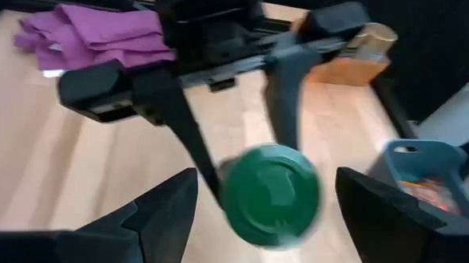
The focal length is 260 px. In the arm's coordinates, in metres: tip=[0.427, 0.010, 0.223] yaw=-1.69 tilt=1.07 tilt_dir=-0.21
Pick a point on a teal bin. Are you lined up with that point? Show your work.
Teal bin: at (415, 159)
Going straight down, the gripper lands at: (266, 177)
Error right in the picture: about 0.296 m
Error up in the picture: about 0.171 m
Picture right, in the arm's axes = (cos(yaw), sin(yaw)) = (cos(-1.69), sin(-1.69)) = (-0.119, -0.993)
Picture up, in the arm's axes = (-sin(yaw), cos(yaw)) = (0.993, -0.119)
Move = error right * picture right + error up * picture up = 0.296 * (-0.119, -0.993) + 0.171 * (0.993, -0.119) = (0.135, -0.314) m
Goal = tip + move = (0.427, 0.010) + (0.135, -0.314) = (0.562, -0.304) m
Length of the move = sqrt(0.135^2 + (-0.314)^2) = 0.342 m
Lined up (within 0.02 m)? 0.342 >= 0.02, so no
